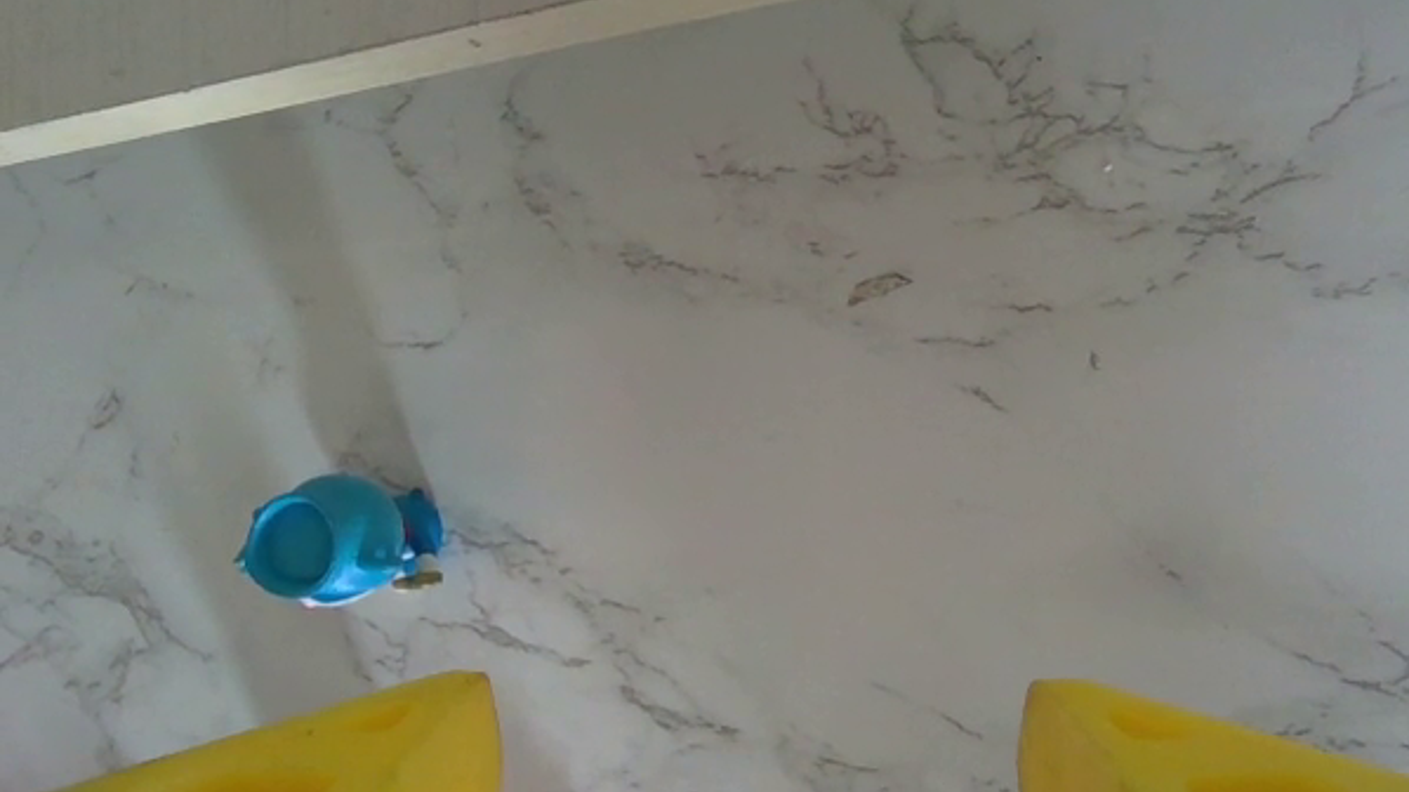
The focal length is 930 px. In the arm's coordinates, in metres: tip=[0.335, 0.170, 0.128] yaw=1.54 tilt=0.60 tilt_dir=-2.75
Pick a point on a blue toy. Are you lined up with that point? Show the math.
Blue toy: at (338, 540)
Going straight down, the gripper lands at: (903, 587)
Error right in the image ≈ -0.110 m
Error up in the image ≈ 0.011 m
Image right, in the arm's axes = (cos(yaw), sin(yaw)) = (cos(1.54), sin(1.54)) = (0.031, 1.000)
Image up, in the arm's axes = (-sin(yaw), cos(yaw)) = (-1.000, 0.031)
Move = error right * image right + error up * image up = -0.110 * (0.031, 1.000) + 0.011 * (-1.000, 0.031) = (-0.014, -0.110) m
Target = tip + move = (0.335, 0.170) + (-0.014, -0.110) = (0.321, 0.060) m
Distance to move = sqrt((-0.014)^2 + (-0.110)^2) = 0.111 m
Lined up (within 0.02 m)? 0.111 >= 0.02, so no
